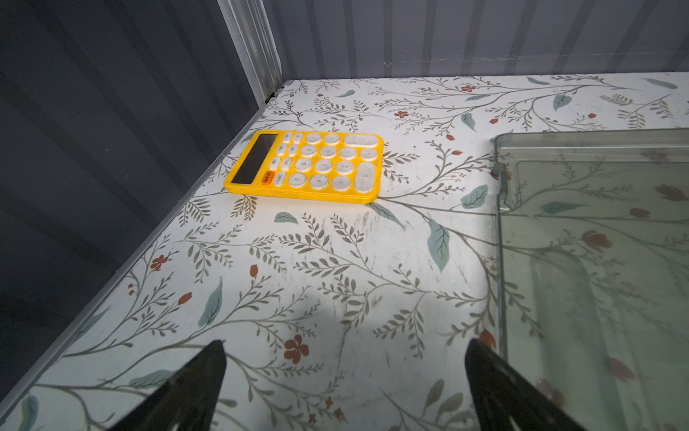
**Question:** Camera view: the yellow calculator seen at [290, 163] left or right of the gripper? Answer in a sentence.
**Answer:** Relative to my fingers, the yellow calculator seen at [290, 163] is on my left.

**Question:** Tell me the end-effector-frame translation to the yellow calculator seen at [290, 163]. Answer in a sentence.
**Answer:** Move the gripper 4.7 cm left, 2.7 cm up and 16.2 cm forward.

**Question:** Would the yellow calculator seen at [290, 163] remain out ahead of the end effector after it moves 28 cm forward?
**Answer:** No

